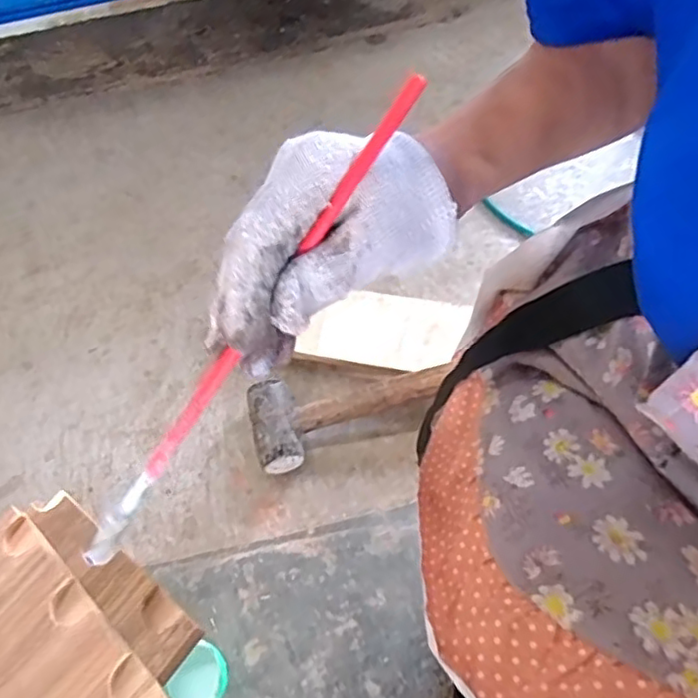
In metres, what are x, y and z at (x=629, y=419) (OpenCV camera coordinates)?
(0.134, 0.034, 0.331)

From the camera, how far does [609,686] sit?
0.835 ft

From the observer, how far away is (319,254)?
0.249 m

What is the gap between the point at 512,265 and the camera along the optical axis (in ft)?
1.312

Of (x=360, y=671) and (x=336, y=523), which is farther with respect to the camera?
(x=336, y=523)

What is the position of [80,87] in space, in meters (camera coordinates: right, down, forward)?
(-0.505, -0.492, 1.078)

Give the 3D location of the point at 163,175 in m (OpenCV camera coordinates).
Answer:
(-0.305, -0.284, 0.963)

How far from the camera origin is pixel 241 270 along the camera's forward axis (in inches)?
9.43

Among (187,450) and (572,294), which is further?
(187,450)

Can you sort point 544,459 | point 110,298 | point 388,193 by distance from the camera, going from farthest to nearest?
point 110,298 → point 544,459 → point 388,193

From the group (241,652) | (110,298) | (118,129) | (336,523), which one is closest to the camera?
(241,652)

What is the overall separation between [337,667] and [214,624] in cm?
13.2

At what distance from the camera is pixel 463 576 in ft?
1.119

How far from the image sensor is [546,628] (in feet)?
0.924

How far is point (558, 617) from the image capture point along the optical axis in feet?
0.923

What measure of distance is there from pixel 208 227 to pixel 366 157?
0.704 m

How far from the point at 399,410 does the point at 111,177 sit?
59.7 centimetres

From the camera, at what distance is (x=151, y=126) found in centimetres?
102.5

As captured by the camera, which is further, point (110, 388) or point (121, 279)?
point (121, 279)

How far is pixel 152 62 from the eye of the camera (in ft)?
3.670

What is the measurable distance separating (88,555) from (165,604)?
0.149 feet

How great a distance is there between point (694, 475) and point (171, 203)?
810 mm

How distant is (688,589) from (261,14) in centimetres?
123.3
